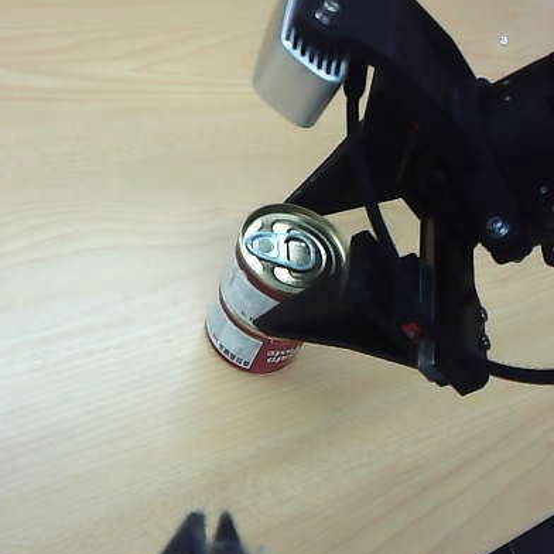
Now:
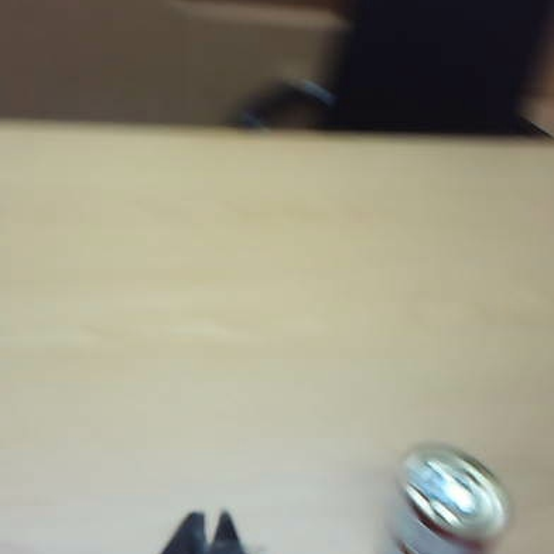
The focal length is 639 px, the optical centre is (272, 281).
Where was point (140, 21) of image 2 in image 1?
out of view
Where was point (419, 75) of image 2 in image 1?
out of view
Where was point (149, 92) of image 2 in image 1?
out of view
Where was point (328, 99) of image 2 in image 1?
out of view
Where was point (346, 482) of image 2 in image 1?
[162, 244]
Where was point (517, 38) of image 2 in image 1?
out of view
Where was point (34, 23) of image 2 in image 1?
out of view
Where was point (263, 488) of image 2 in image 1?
[58, 254]
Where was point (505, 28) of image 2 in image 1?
out of view
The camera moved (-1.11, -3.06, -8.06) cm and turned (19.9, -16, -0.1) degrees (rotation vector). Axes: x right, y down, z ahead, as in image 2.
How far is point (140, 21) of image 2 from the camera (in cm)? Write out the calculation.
Same point in image 1: out of view, so can't triangulate
Depth by eye ~ 150.1 cm
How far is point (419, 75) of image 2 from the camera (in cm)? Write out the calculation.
Same point in image 1: out of view, so can't triangulate
Depth by eye ~ 152.7 cm
